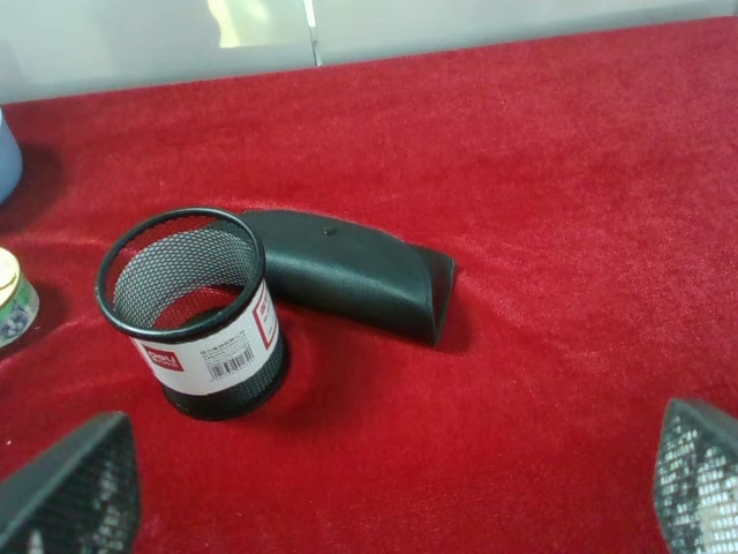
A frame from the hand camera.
To line the gripper up with the tin can at pixel column 19, row 299, it needs to move 8.7 in left.
The approach-axis offset between the TCP and the tin can at pixel column 19, row 299 is 12.9 in.
